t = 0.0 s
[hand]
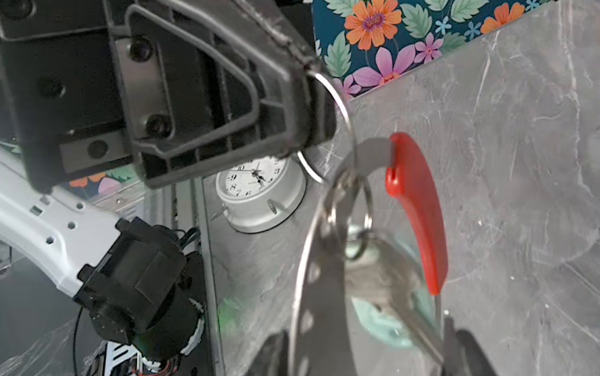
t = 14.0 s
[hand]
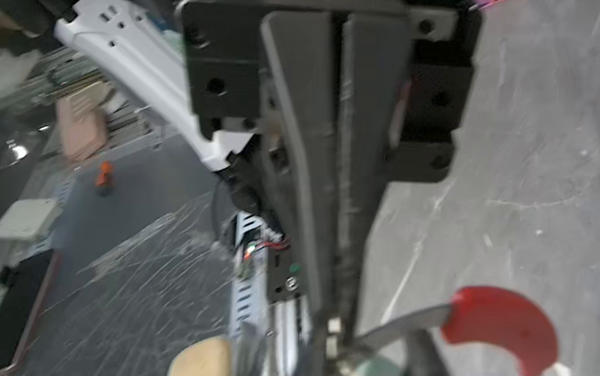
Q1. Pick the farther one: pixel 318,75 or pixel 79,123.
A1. Pixel 79,123

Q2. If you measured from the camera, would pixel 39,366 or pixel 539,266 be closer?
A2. Pixel 539,266

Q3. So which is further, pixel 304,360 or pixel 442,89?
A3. Pixel 442,89

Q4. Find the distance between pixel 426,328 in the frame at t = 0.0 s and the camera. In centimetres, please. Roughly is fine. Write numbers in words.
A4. Eleven centimetres

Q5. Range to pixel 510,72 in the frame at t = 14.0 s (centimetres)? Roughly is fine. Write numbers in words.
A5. Fifty-eight centimetres

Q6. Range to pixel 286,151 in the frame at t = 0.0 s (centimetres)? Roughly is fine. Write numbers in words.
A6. Ten centimetres

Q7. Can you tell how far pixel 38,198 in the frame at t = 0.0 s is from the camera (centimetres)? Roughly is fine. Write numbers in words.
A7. Forty-four centimetres

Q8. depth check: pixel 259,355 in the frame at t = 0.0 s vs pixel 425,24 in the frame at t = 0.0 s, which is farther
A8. Pixel 425,24 in the frame at t = 0.0 s

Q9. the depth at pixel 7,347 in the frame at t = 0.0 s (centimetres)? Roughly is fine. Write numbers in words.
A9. Sixty-five centimetres

